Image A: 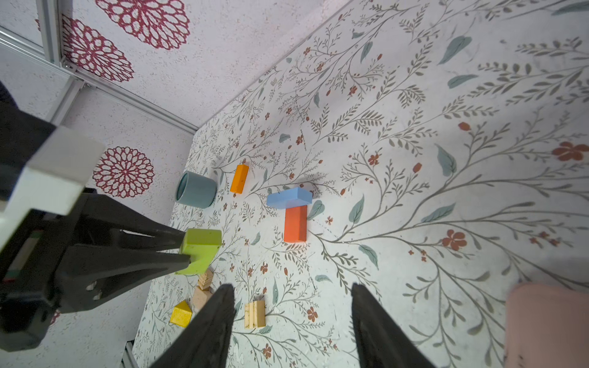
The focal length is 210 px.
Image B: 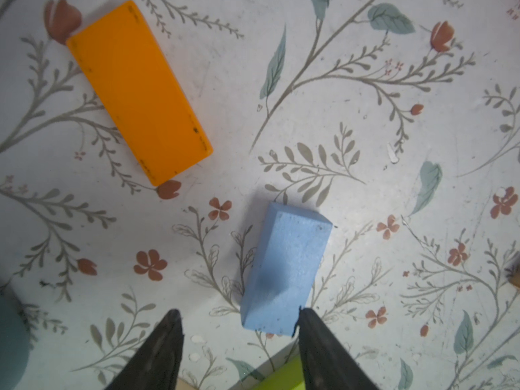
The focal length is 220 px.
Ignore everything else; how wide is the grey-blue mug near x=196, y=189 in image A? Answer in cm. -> 10.2 cm.
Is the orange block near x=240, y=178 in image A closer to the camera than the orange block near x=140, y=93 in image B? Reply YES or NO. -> NO.
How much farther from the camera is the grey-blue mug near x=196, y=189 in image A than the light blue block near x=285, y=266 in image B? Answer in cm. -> 37.7 cm.
